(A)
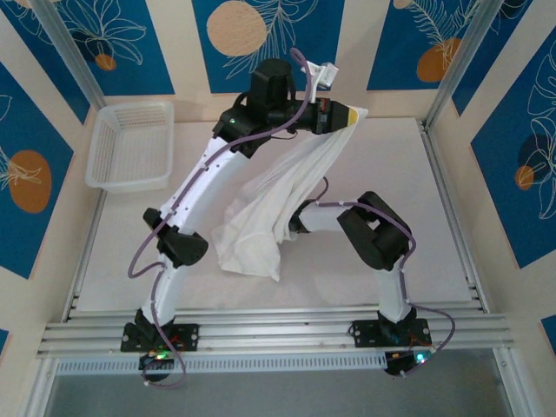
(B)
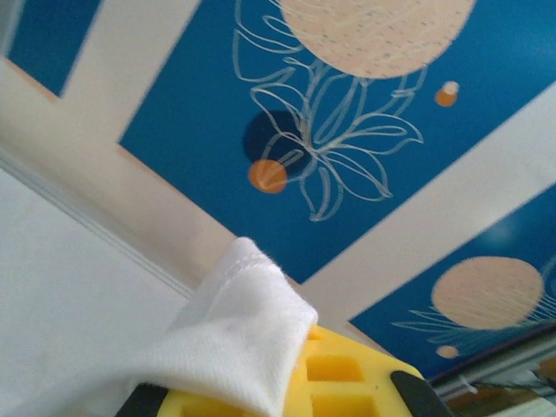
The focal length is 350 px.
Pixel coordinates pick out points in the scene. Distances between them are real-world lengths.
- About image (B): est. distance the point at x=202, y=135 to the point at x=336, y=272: 13.2in.
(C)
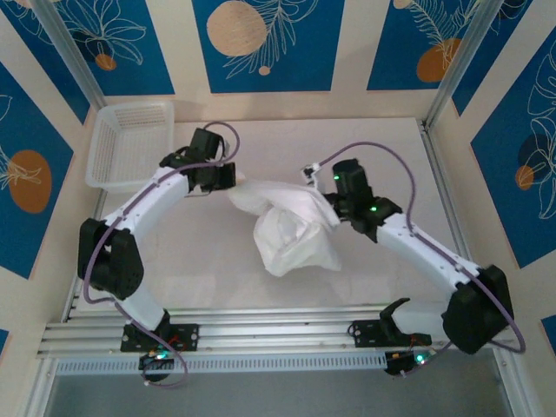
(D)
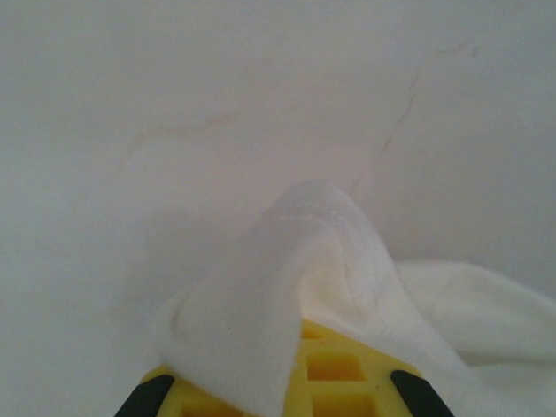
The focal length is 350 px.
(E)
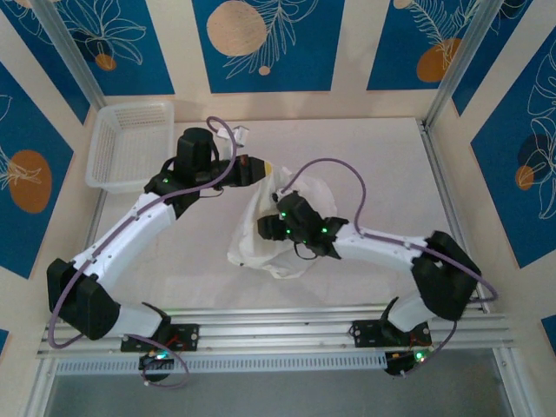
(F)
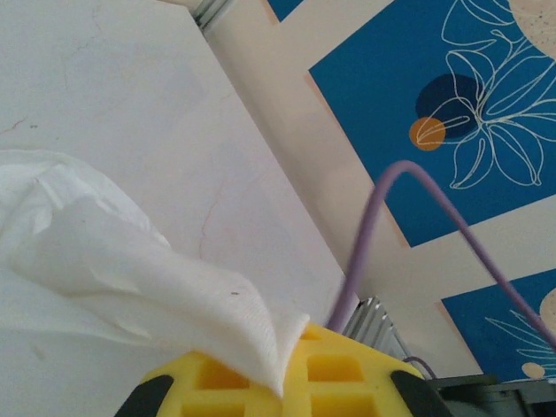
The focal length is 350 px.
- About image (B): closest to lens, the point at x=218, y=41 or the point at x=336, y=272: The point at x=218, y=41.
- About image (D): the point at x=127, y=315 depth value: 8.5in.
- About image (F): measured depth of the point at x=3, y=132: 13.8in.
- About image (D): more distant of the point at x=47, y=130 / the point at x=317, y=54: The point at x=317, y=54.
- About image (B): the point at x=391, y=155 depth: 20.3in.
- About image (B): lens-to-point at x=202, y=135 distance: 21.7in.
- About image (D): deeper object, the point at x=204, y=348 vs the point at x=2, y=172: The point at x=2, y=172.
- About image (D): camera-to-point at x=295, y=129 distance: 10.1in.
